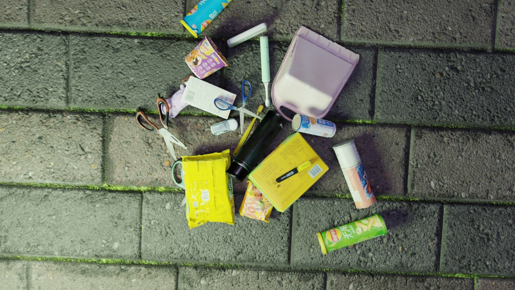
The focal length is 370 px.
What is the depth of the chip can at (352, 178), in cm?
118.5
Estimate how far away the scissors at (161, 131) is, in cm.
116.8
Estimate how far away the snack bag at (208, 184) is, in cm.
117.2
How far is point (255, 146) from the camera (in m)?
1.125
